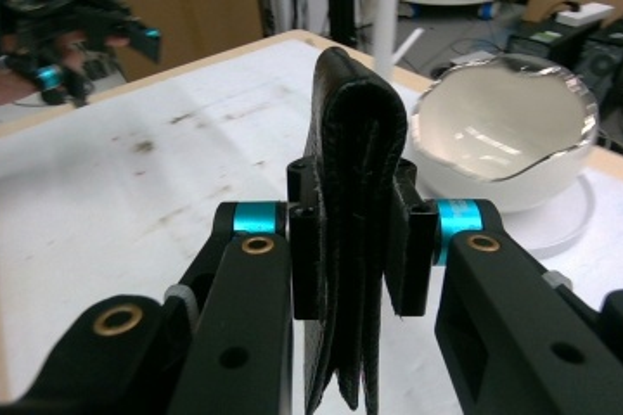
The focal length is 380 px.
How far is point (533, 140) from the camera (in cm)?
31.3
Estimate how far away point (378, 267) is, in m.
0.10
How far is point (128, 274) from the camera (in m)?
0.31
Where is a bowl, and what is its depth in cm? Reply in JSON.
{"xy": [506, 120], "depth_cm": 33.1}
